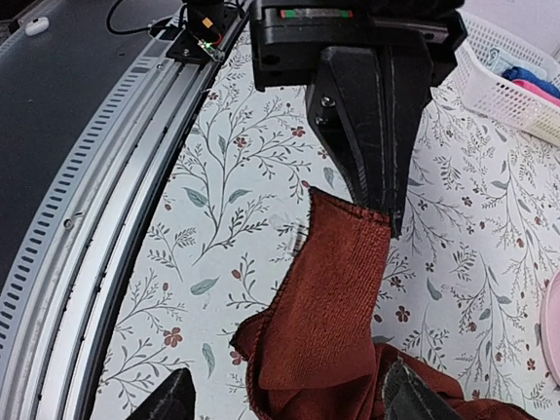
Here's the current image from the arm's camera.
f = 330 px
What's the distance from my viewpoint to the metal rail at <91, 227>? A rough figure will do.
0.31 m
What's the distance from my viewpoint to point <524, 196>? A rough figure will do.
0.43 m
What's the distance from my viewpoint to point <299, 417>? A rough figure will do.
0.21 m
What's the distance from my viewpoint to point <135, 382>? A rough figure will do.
0.25 m
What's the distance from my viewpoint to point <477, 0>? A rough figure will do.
0.53 m
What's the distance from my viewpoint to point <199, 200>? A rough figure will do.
0.35 m
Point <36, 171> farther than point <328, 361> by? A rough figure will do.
0.18 m
